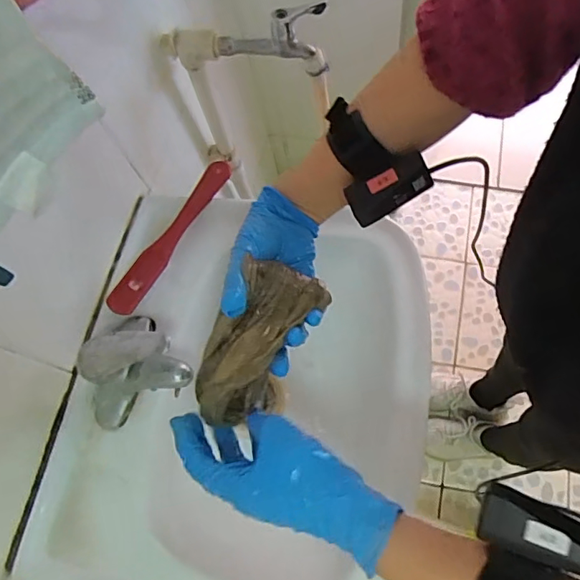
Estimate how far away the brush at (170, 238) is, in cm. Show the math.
Edges: (228, 159), (113, 313)
Real size parallel to the image plane ≈ 23.6 cm
Size in pixels = sqrt((228 - 113)^2 + (313 - 159)^2) = 192 px
Focal length ≈ 510 px
Distance from the camera = focal length * real size / size in pixels = 510 * 23.6 / 192 = 62.7 cm
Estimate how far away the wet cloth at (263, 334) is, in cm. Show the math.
Edges: (293, 268), (217, 428)
Real size parallel to the image plane ≈ 14.2 cm
Size in pixels = sqrt((293 - 217)^2 + (428 - 268)^2) = 177 px
Distance from the camera = focal length * real size / size in pixels = 510 * 14.2 / 177 = 40.9 cm
